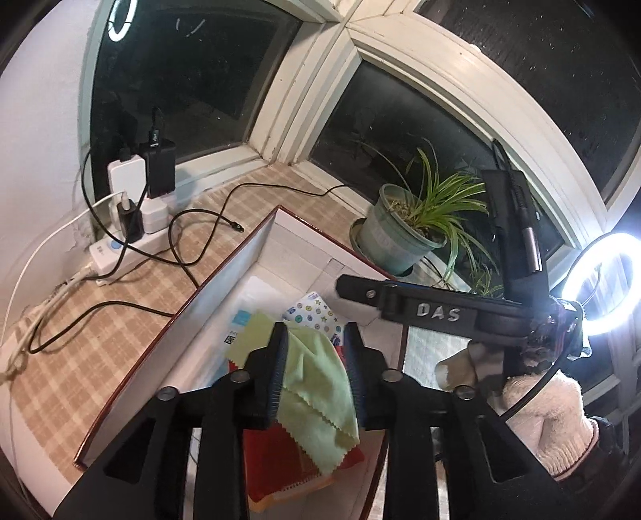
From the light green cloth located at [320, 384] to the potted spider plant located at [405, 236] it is 29.3 cm.
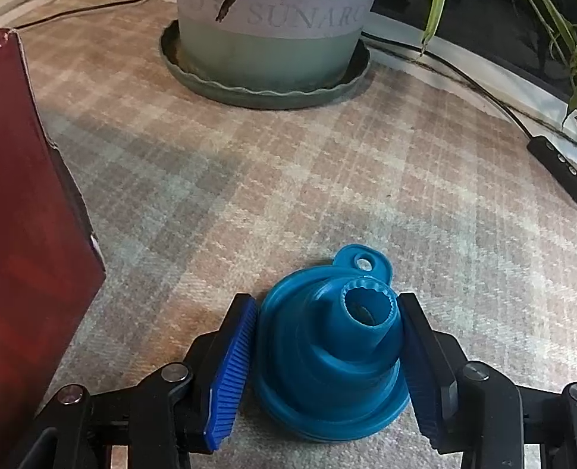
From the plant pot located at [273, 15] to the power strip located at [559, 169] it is 23.1 cm.
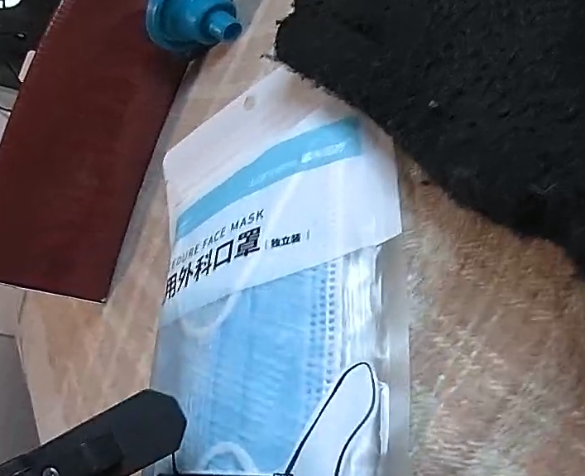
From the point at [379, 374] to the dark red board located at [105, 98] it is 27.8 cm.
